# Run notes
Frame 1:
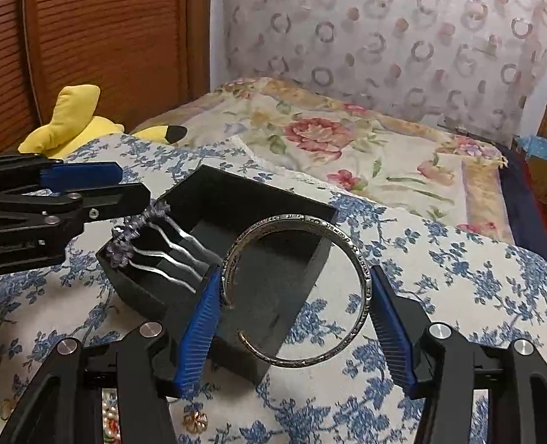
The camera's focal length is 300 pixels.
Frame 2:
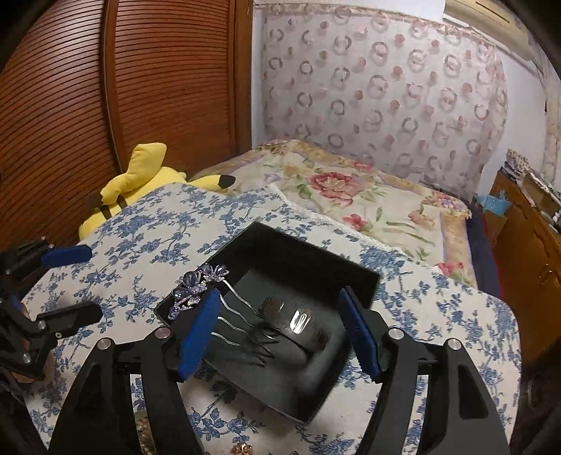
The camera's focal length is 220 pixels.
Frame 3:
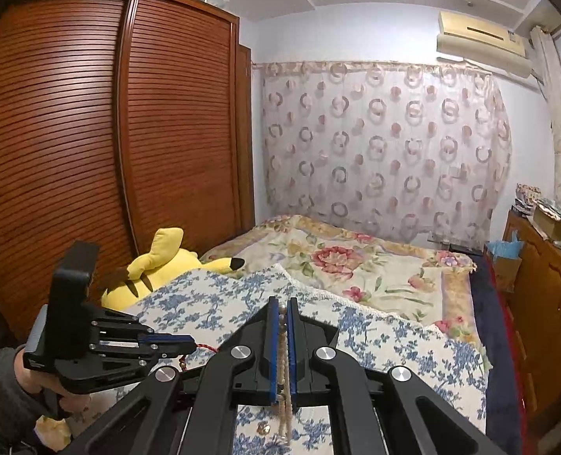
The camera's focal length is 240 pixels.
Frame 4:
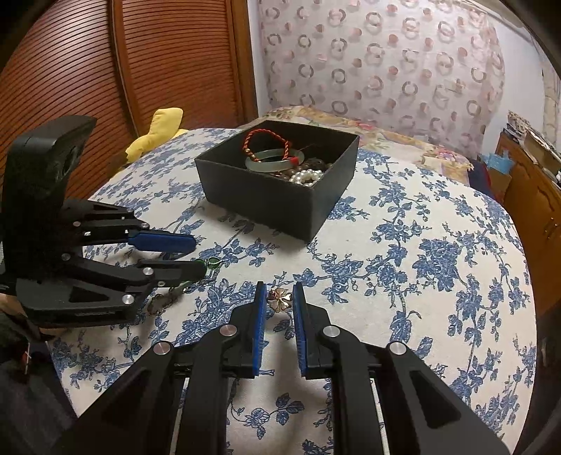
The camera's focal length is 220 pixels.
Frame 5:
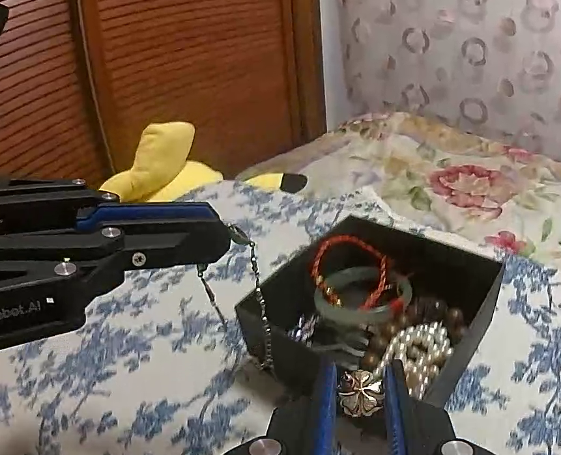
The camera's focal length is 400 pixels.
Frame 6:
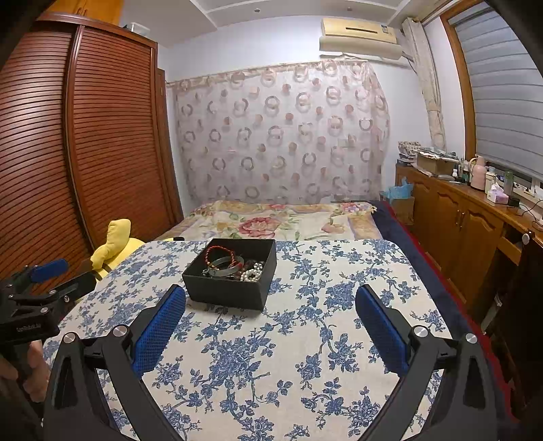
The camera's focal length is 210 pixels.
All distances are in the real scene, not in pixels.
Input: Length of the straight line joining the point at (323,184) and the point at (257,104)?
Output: Around 1098 millimeters, point to point.
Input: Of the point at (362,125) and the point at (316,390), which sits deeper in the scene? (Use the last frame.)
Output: The point at (362,125), I'd say.
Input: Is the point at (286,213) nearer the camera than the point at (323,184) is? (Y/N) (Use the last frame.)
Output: Y.
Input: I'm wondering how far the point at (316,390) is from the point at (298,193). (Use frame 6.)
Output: Looks like 2141 millimeters.
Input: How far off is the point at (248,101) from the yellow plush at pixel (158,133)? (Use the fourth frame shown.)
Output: That's roughly 1048 millimeters.
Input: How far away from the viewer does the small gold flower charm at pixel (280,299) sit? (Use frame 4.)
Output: The depth is 128 millimeters.
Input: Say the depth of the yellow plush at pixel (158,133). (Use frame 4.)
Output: About 550 millimeters from the camera.
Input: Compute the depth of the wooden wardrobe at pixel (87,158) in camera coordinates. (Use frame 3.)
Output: Around 658 millimeters.
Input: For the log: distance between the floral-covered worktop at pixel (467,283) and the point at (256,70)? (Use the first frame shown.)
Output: roughly 2178 millimeters
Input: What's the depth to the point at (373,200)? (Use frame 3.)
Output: 2012 millimeters.
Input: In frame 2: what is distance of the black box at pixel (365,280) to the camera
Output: Estimated at 166 millimeters.
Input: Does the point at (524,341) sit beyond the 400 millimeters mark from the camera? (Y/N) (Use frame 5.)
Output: N.
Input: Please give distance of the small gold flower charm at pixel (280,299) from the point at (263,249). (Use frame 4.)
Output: Best guess: 64 millimeters.
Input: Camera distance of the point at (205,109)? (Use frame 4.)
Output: Somewhere near 973 millimeters.
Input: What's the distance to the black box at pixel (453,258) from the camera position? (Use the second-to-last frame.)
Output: The depth is 258 millimeters.
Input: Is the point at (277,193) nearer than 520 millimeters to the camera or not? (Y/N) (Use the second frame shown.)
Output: N.
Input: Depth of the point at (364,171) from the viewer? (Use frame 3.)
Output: Somewhere near 1970 millimeters.
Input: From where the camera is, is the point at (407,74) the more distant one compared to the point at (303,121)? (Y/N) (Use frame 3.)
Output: N.
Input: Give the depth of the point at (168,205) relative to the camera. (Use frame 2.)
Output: Around 334 millimeters.
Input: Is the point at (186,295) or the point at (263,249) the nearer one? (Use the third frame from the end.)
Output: Should be the point at (186,295).
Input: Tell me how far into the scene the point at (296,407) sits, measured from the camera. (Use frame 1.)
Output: Roughly 164 millimeters.
